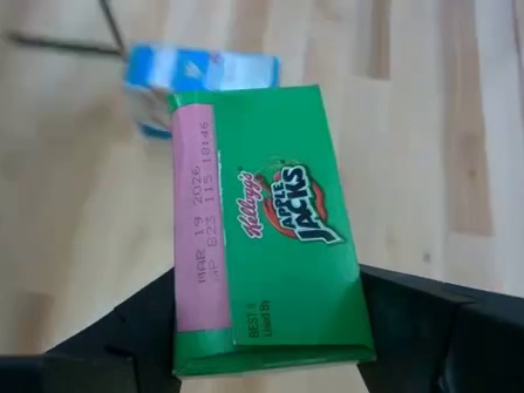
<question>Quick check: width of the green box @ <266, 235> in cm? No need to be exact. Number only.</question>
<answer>4</answer>
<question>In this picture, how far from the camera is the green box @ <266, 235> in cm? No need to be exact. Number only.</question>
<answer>9</answer>
